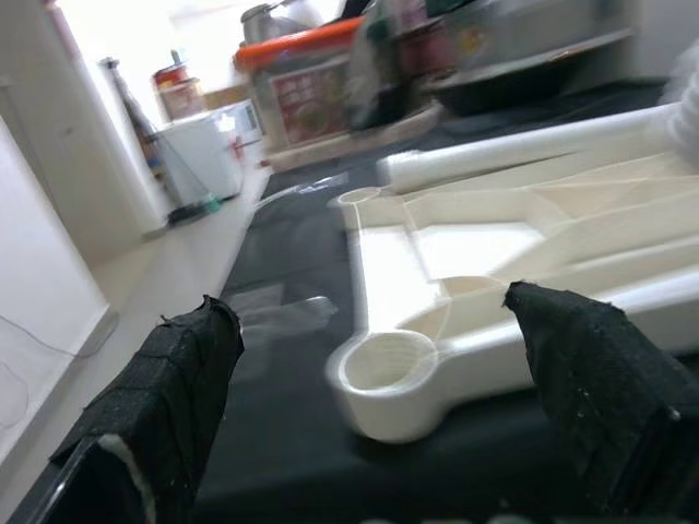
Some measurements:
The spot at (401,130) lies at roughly 1.29 m from the camera.
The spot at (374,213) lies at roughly 0.54 m from the camera.
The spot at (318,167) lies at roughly 0.95 m from the camera.
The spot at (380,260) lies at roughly 0.43 m from the camera.
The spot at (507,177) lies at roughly 0.51 m from the camera.
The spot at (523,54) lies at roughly 0.91 m from the camera.
